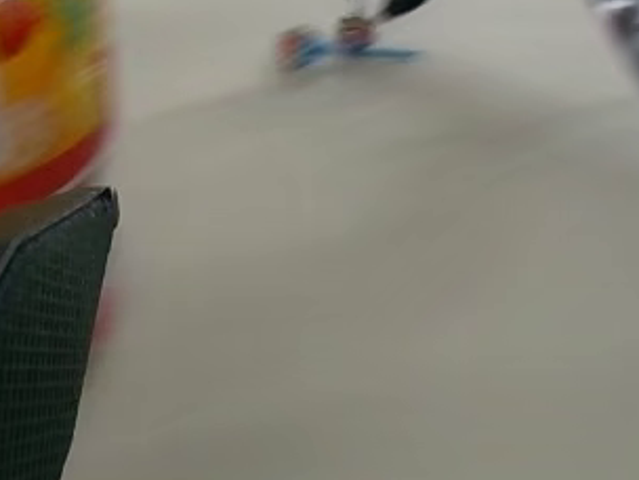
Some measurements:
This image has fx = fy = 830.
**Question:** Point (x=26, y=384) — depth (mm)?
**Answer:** 76

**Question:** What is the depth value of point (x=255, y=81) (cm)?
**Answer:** 47.5

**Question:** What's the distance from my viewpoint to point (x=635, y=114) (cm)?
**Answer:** 46.7

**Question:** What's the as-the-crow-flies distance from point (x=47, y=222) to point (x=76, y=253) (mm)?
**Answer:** 8

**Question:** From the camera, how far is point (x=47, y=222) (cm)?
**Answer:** 8.2

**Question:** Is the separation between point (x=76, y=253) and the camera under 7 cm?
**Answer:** no

